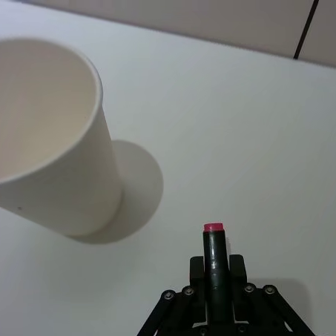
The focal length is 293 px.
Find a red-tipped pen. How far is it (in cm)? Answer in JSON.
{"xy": [211, 240], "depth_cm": 16.4}
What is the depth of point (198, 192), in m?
0.248
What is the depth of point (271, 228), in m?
0.240
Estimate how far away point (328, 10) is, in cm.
27.3
